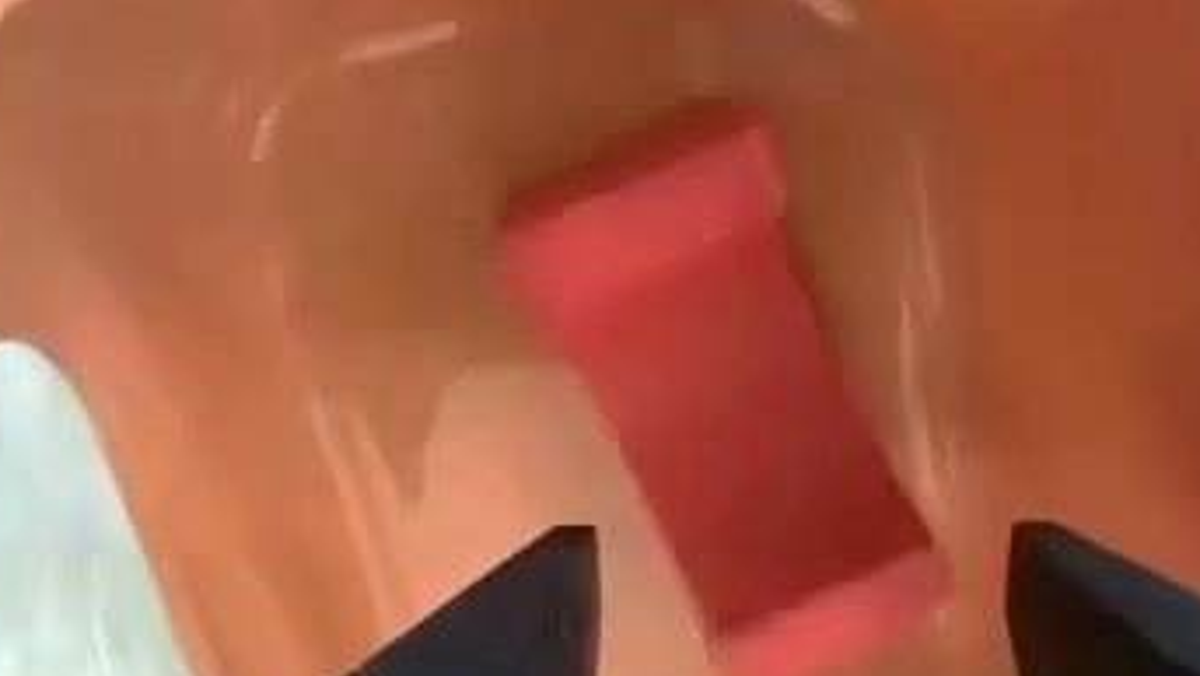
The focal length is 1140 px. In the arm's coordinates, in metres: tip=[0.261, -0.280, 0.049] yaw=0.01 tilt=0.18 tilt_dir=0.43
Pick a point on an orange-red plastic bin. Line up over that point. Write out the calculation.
Orange-red plastic bin: at (1149, 225)
Going straight down, the gripper lands at: (753, 445)
Error right in the picture ≈ 0.036 m
Error up in the picture ≈ 0.032 m
Picture right, in the arm's axes = (cos(yaw), sin(yaw)) = (cos(0.01), sin(0.01)) = (1.000, 0.010)
Picture up, in the arm's axes = (-sin(yaw), cos(yaw)) = (-0.010, 1.000)
Move = error right × picture right + error up × picture up = 0.036 × (1.000, 0.010) + 0.032 × (-0.010, 1.000) = (0.036, 0.032) m
Target = tip + move = (0.261, -0.280) + (0.036, 0.032) = (0.297, -0.248) m
Distance to move = √(0.036² + 0.032²) = 0.048 m
Lined up before the move (within 0.02 m)? 0.048 ≥ 0.02, so no
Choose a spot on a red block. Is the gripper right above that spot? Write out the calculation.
Red block: at (729, 401)
Going straight down, the gripper lands at: (753, 445)
Error right in the picture ≈ -0.004 m
Error up in the picture ≈ 0.006 m
Picture right, in the arm's axes = (cos(yaw), sin(yaw)) = (cos(0.01), sin(0.01)) = (1.000, 0.010)
Picture up, in the arm's axes = (-sin(yaw), cos(yaw)) = (-0.010, 1.000)
Move = error right × picture right + error up × picture up = -0.004 × (1.000, 0.010) + 0.006 × (-0.010, 1.000) = (-0.004, 0.006) m
Target = tip + move = (0.261, -0.280) + (-0.004, 0.006) = (0.257, -0.274) m
Distance to move = √((-0.004)² + 0.006²) = 0.007 m
Lined up (within 0.02 m)? 0.007 < 0.02, so yes
